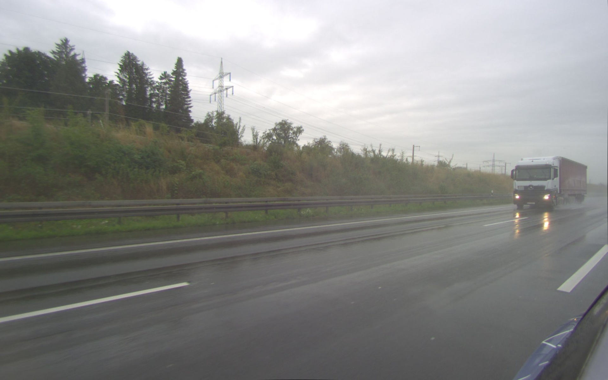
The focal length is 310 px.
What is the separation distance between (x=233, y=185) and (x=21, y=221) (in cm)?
983

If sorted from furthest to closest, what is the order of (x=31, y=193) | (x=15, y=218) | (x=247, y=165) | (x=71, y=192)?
1. (x=247, y=165)
2. (x=71, y=192)
3. (x=31, y=193)
4. (x=15, y=218)

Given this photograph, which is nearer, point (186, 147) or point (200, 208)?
point (200, 208)

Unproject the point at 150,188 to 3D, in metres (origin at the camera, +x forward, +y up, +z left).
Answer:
(14.04, -0.10, 6.66)

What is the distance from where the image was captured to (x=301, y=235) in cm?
920

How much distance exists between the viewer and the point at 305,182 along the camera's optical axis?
70.7 feet

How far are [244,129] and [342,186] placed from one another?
8.19 m

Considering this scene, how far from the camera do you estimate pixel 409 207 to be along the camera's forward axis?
21.0 m

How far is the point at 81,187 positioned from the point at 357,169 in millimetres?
20741

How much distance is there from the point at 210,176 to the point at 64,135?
20.3 feet

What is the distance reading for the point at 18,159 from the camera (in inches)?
516

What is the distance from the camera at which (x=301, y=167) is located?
77.9 feet

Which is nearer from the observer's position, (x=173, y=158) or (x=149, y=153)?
(x=149, y=153)

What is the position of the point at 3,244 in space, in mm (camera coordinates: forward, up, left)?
(8249, -1475, 7782)

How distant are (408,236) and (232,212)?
7.11 m

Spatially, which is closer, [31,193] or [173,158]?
[31,193]

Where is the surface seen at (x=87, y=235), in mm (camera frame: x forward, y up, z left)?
(9498, -1434, 6407)

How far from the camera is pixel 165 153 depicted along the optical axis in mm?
17527

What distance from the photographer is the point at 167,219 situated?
1131 cm

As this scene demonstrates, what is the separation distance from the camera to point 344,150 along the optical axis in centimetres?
2932

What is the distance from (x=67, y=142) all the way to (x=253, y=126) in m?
12.4

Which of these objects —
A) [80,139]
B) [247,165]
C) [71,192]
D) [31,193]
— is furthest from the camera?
[247,165]

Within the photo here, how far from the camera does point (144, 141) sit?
1823 centimetres
